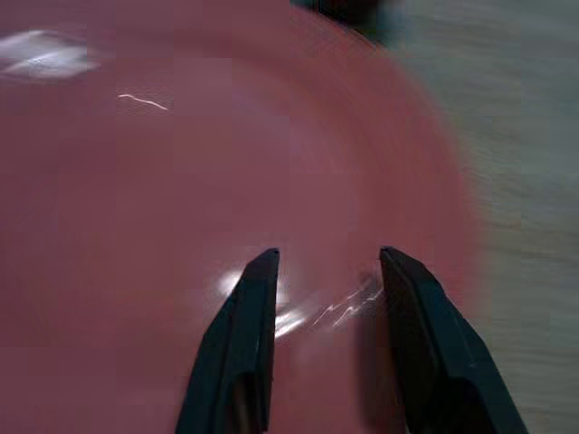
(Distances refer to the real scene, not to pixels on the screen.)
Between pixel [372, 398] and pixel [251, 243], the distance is 6 centimeters.
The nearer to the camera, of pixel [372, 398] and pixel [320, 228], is pixel [372, 398].
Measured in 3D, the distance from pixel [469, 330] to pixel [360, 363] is 4 centimeters.
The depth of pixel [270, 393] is 8 centimeters.
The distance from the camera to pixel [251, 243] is 12 centimeters.
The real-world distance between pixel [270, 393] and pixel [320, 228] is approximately 6 centimeters.
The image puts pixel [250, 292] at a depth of 8 centimeters.
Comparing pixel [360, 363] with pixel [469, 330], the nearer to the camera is pixel [469, 330].
